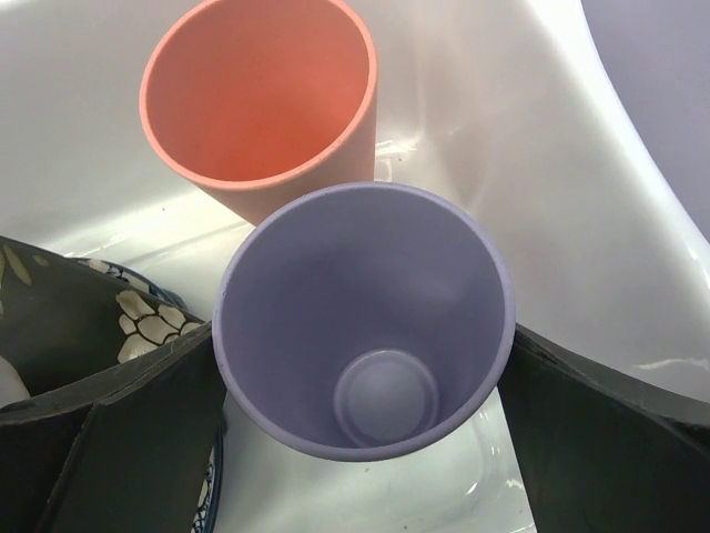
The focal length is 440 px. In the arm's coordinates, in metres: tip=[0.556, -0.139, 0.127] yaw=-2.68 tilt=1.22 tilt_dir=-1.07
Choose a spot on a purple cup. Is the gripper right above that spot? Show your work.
Purple cup: pixel (363, 324)
Spot straight below the gripper: (373, 348)
Error right in the picture ≈ -0.003 m
Error up in the picture ≈ 0.008 m
Picture right, in the arm's axes = (cos(yaw), sin(yaw)) = (cos(-2.68), sin(-2.68)) = (-0.895, -0.445)
Picture up, in the arm's axes = (-sin(yaw), cos(yaw)) = (0.445, -0.895)
Move = error right · picture right + error up · picture up = -0.003 · (-0.895, -0.445) + 0.008 · (0.445, -0.895) = (0.006, -0.006) m
Goal = tip + move = (0.556, -0.139) + (0.006, -0.006) = (0.562, -0.145) m
Distance to move = √(0.006² + (-0.006)²) = 0.008 m
Lined up (within 0.02 m)? 0.008 < 0.02, so yes
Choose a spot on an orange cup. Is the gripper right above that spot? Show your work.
Orange cup: pixel (260, 88)
Spot straight below the gripper: (373, 348)
Error right in the picture ≈ -0.046 m
Error up in the picture ≈ 0.111 m
Picture right, in the arm's axes = (cos(yaw), sin(yaw)) = (cos(-2.68), sin(-2.68)) = (-0.895, -0.445)
Picture up, in the arm's axes = (-sin(yaw), cos(yaw)) = (0.445, -0.895)
Move = error right · picture right + error up · picture up = -0.046 · (-0.895, -0.445) + 0.111 · (0.445, -0.895) = (0.091, -0.079) m
Goal = tip + move = (0.556, -0.139) + (0.091, -0.079) = (0.647, -0.218) m
Distance to move = √(0.091² + (-0.079)²) = 0.121 m
Lined up (within 0.02 m)? 0.121 ≥ 0.02, so no
